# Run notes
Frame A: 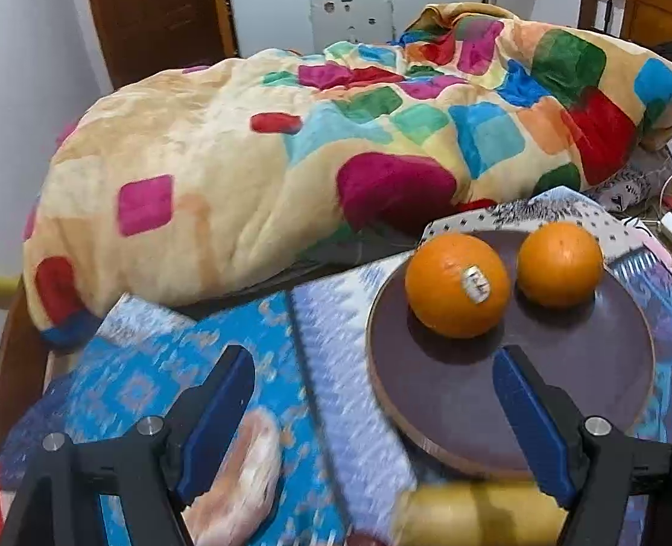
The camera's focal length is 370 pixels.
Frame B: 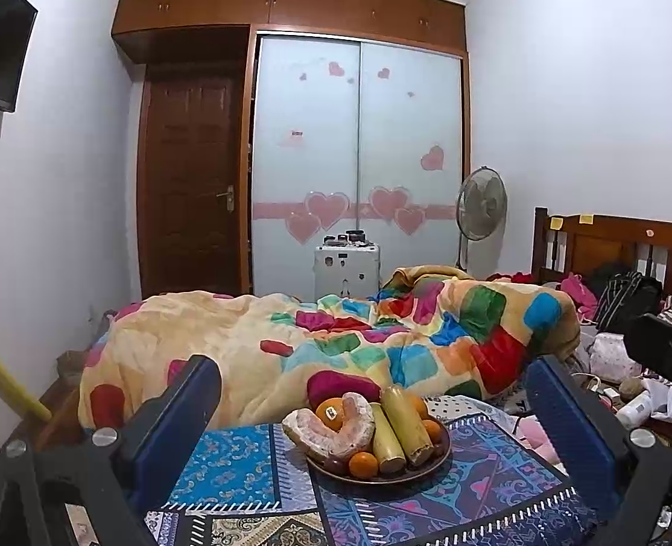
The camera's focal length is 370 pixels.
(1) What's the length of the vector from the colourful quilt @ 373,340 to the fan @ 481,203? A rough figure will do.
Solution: around 136 centimeters
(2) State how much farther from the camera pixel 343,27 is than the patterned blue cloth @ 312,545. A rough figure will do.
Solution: around 180 centimeters
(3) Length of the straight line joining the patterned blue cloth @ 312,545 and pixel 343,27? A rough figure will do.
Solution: around 262 centimeters
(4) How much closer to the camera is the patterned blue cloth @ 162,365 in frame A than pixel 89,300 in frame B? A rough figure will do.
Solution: 168 centimeters
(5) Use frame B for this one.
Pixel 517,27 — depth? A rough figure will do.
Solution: around 169 centimeters
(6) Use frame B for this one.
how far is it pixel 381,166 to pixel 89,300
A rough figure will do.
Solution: around 208 centimeters
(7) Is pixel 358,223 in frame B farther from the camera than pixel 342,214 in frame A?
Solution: yes
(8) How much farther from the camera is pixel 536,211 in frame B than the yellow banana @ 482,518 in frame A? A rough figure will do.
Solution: 161 centimeters
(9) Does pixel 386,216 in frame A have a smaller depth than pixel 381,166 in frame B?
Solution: yes
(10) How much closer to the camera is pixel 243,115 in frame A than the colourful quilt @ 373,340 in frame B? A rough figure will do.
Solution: 39 centimeters
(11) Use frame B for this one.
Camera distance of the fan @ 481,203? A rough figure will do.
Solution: around 196 centimeters
